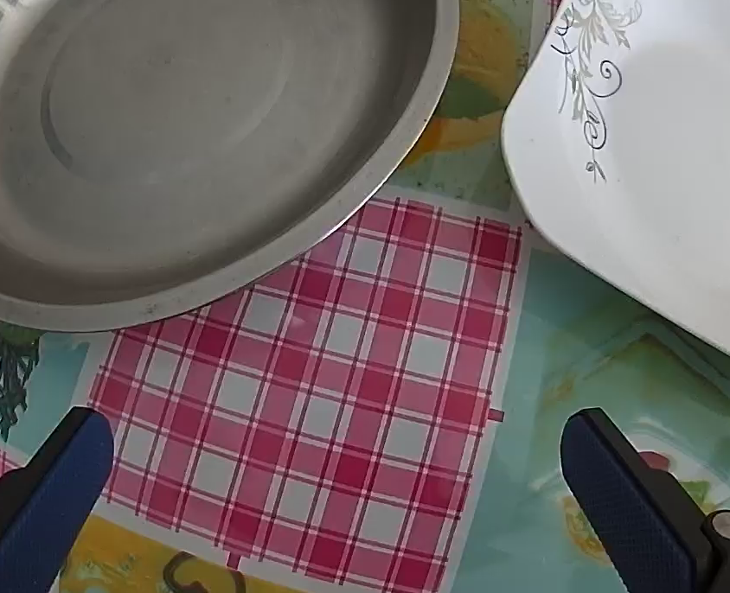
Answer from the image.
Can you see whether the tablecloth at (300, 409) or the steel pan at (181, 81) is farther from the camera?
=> I'd go with the steel pan.
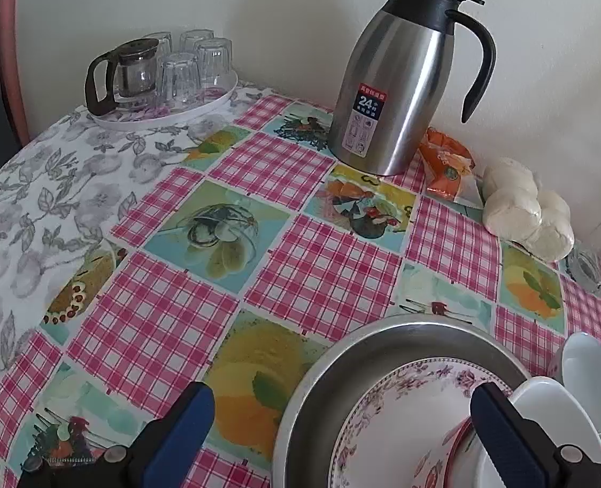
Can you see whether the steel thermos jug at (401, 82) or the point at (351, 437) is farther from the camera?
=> I'd go with the steel thermos jug at (401, 82).
